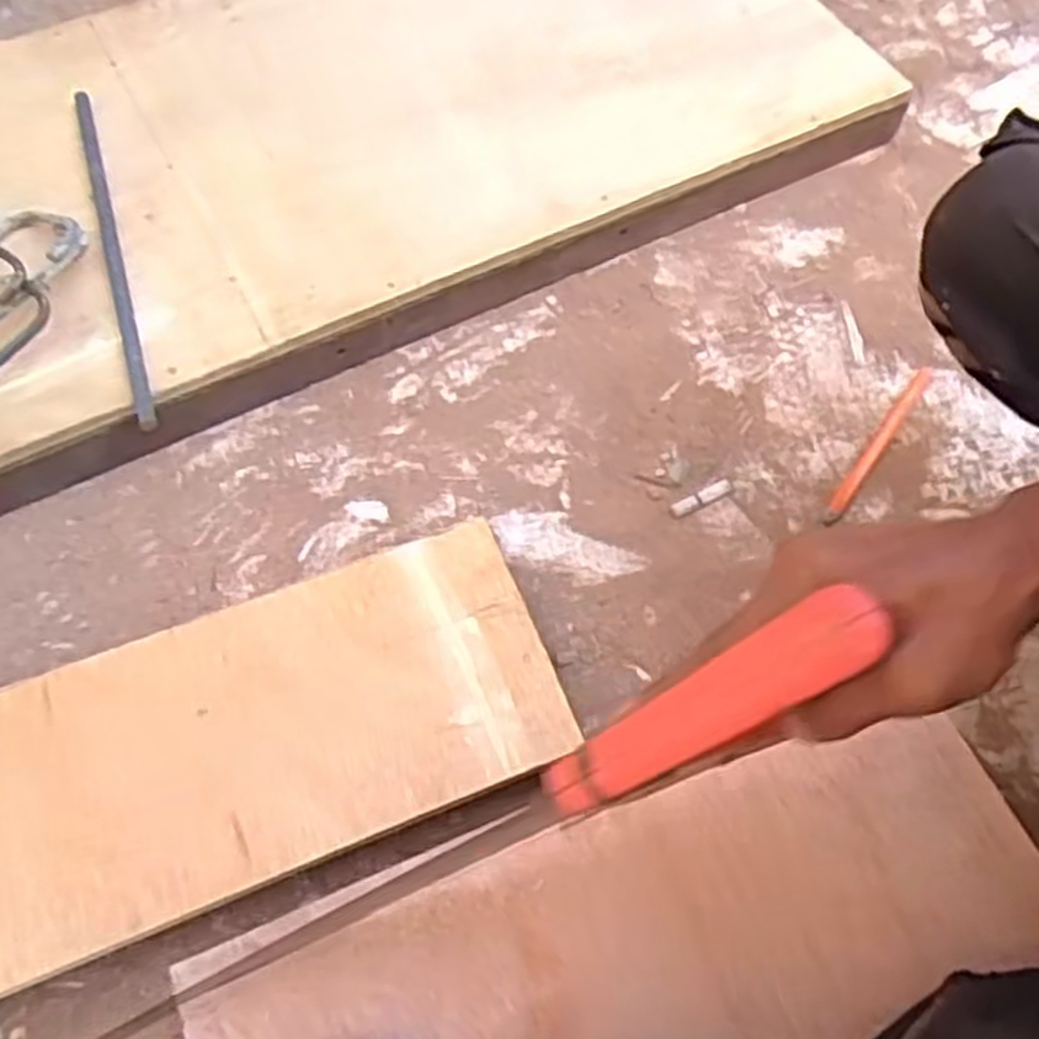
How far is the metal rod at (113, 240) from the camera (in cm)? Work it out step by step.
Edge pixels: (81, 90), (149, 432)
Actual span across the view ≈ 24.8 cm
Span in the image = √((149 - 81)² + (432 - 90)²) = 349 px
Focal length ≈ 960 px
Depth = focal length · actual span / span in the image = 960 · 24.8 / 349 = 68.2 cm
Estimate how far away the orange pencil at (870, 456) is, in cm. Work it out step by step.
Edge pixels: (928, 369), (825, 525)
Actual span across the view ≈ 13.8 cm
Span in the image = √((928 - 825)² + (525 - 369)²) = 187 px
Depth = focal length · actual span / span in the image = 960 · 13.8 / 187 = 70.8 cm
